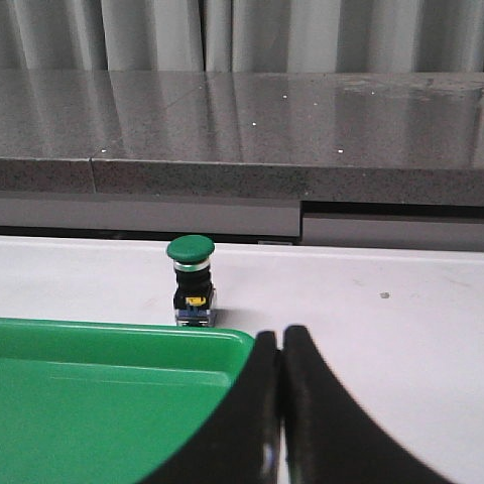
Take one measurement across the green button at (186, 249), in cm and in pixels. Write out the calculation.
Real size ≈ 3.7 cm
Edge pixels: (167, 249), (214, 249)
Size in pixels = 214 - 167 = 47 px
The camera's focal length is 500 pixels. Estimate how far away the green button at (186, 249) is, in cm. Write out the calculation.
Depth = focal length · real size / size in pixels = 500 · 3.7 / 47 = 39.4 cm
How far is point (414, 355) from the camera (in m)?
0.393
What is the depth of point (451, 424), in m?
0.332
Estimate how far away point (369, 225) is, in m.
0.545
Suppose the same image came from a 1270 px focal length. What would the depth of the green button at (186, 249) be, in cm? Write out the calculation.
Depth = focal length · real size / size in pixels = 1270 · 3.7 / 47 = 100.0 cm
